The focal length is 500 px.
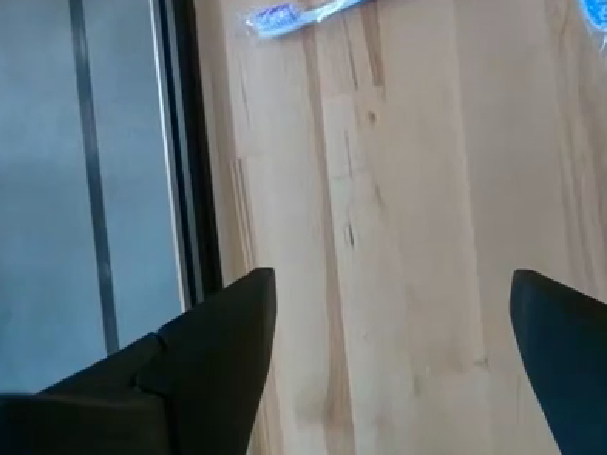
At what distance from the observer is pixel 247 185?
13.63 inches

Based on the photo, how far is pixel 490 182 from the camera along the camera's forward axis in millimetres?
255

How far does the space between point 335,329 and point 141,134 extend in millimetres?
1580

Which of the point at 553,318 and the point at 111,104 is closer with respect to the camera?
the point at 553,318

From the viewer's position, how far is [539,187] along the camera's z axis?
241mm

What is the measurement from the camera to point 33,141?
6.844ft

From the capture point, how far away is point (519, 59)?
241mm

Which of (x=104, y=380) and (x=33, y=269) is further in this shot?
(x=33, y=269)

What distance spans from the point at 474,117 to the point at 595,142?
6.1 cm

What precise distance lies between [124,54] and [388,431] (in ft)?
5.757

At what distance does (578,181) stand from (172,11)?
0.279m

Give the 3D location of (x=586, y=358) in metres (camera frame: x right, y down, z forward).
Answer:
(0.045, 0.021, 0.075)

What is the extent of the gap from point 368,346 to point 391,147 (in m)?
0.121

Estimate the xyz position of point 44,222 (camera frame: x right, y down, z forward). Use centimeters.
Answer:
(-101.8, -2.0, 208.9)

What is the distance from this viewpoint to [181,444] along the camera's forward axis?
0.064 meters

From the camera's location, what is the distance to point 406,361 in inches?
11.49

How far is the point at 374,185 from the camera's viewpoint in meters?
0.293

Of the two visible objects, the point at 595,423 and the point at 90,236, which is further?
the point at 90,236

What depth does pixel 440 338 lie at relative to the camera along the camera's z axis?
0.914 ft

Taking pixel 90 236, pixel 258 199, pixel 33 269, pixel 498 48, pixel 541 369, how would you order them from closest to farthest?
pixel 541 369 < pixel 498 48 < pixel 258 199 < pixel 90 236 < pixel 33 269

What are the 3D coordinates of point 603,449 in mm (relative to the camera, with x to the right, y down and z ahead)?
(45, 34, 72)

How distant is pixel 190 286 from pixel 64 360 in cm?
198.1

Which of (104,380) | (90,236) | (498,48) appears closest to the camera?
(104,380)
